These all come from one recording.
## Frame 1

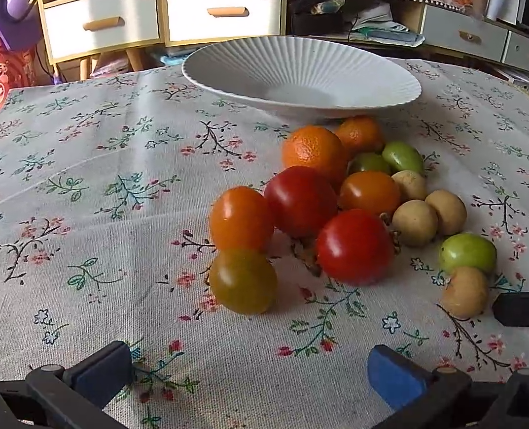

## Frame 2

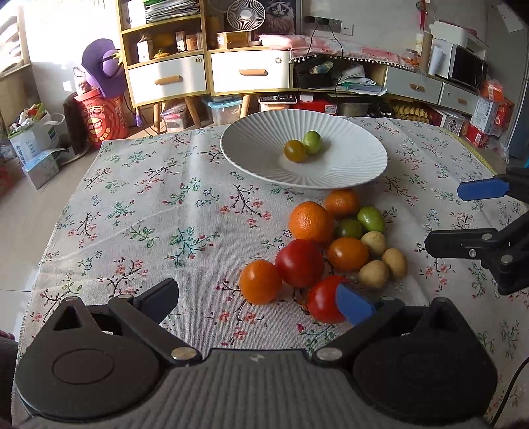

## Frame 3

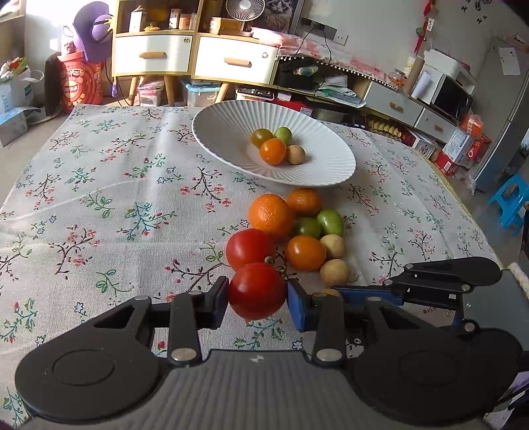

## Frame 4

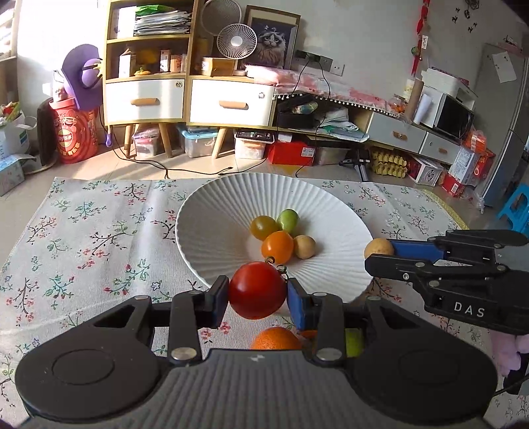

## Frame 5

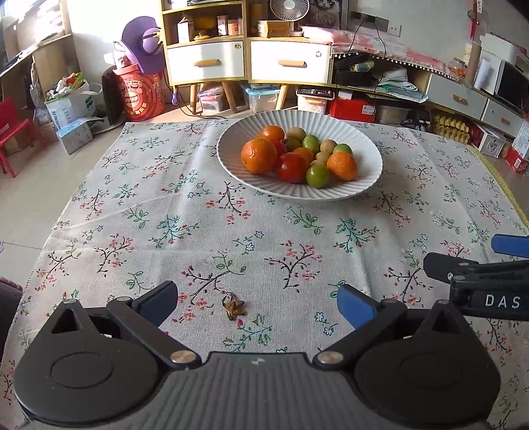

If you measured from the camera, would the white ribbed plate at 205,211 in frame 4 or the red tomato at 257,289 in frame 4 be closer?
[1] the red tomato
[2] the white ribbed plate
1
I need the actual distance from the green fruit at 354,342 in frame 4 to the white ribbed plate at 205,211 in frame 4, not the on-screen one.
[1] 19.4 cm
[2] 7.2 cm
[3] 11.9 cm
1
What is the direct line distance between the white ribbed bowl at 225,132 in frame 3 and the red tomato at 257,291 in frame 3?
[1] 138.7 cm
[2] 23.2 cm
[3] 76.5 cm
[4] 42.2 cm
2
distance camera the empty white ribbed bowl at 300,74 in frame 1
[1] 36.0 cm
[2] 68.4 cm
1
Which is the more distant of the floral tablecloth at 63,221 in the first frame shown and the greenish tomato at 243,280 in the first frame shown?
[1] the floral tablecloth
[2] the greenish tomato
1
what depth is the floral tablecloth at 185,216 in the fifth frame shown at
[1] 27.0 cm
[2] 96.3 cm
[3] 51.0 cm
1
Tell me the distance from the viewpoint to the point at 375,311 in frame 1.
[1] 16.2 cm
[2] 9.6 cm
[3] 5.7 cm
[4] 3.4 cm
1
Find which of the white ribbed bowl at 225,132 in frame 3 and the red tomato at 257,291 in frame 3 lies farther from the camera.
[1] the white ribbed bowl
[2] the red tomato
1
